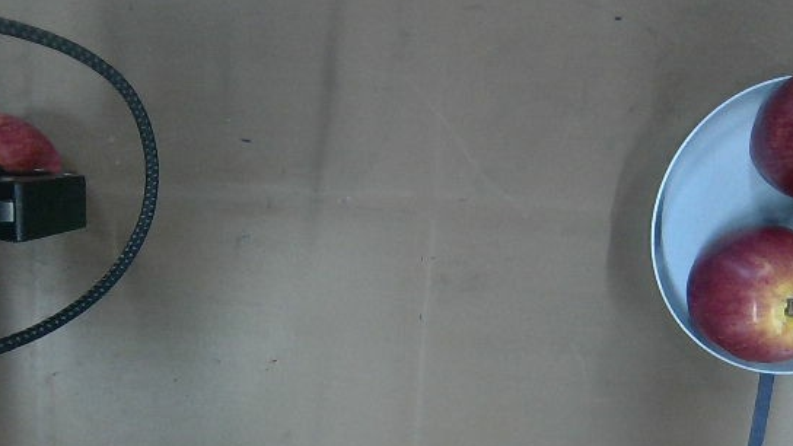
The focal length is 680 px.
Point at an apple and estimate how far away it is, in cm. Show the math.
Pixel: (766, 290)
Endpoints: (766, 226), (766, 362)
Size in pixels = 362 - 226 = 136 px
Real size ≈ 7.7 cm
Depth = focal length · real size / size in pixels = 680 · 7.7 / 136 = 38.5 cm
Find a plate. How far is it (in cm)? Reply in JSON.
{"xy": [713, 193], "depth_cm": 42.3}
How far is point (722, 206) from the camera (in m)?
0.424
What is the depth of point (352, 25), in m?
0.407
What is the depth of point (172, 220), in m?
0.426
